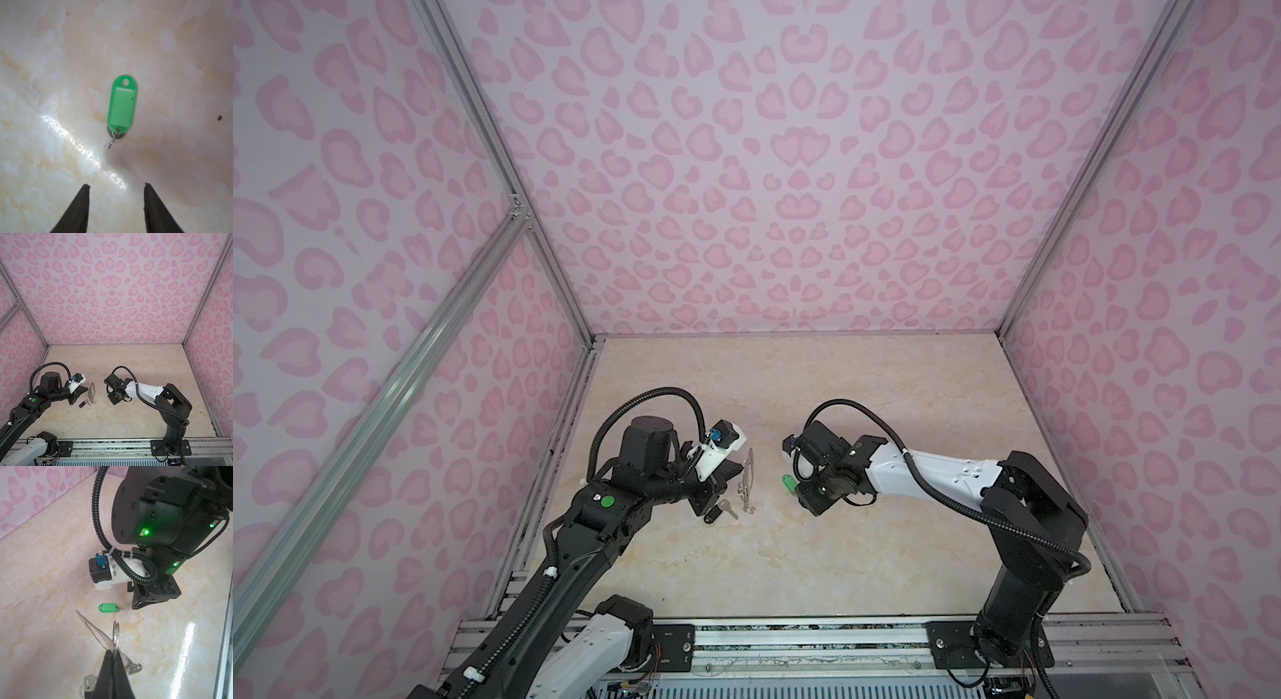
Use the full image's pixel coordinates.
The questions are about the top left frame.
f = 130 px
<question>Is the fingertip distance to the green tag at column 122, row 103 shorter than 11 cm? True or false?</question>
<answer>true</answer>
